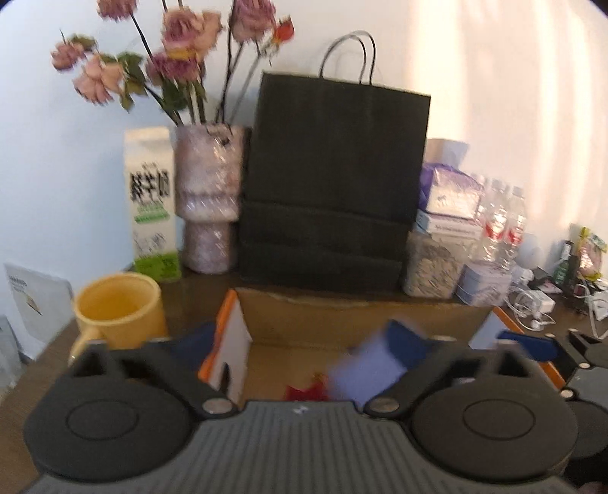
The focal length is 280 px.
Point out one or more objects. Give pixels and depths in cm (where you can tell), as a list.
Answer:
- cereal jar (429, 266): 43.5 cm
- black paper bag (334, 182): 40.0 cm
- box (342, 315): 30.0 cm
- yellow mug (121, 311)
- milk carton (151, 205): 36.1 cm

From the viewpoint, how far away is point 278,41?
9.29 inches

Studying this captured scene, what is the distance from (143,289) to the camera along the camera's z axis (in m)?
0.269

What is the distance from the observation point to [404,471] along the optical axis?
0.122ft

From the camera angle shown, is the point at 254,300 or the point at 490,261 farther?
the point at 490,261

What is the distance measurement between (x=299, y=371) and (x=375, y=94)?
1.229ft

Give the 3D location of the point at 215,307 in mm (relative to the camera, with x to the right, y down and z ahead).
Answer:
(-120, 74, 377)

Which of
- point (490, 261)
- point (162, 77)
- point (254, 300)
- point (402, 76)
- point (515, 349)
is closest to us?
point (515, 349)

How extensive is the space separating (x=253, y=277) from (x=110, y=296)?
0.241 meters

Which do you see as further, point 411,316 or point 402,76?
point 402,76

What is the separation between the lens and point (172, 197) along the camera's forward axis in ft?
1.235

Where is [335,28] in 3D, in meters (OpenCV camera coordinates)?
(0.062, -0.413, 0.395)

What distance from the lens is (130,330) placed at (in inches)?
8.32

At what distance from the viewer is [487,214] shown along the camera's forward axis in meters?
0.483

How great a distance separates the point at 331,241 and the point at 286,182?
11.2 cm

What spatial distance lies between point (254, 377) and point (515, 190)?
611 mm

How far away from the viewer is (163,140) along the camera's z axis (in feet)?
1.164

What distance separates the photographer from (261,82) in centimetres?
35.4
